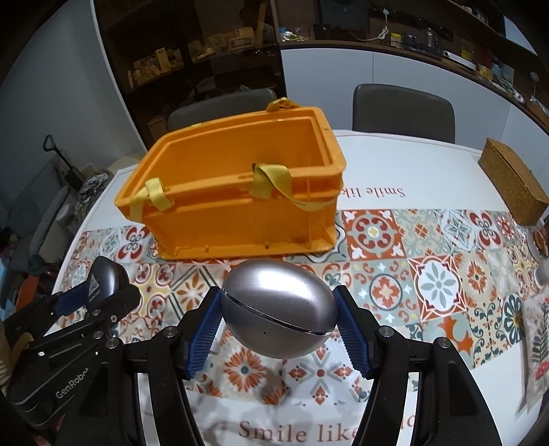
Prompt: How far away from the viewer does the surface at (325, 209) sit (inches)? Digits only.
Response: 10

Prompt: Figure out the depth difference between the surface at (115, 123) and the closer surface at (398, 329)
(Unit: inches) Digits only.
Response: 34

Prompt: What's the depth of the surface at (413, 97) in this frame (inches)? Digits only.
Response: 17

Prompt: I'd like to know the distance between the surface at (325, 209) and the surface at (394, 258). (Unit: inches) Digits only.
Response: 5

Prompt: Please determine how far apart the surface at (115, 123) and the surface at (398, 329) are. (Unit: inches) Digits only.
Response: 75

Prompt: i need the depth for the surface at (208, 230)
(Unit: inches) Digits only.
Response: 11

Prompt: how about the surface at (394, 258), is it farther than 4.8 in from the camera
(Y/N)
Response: Y.

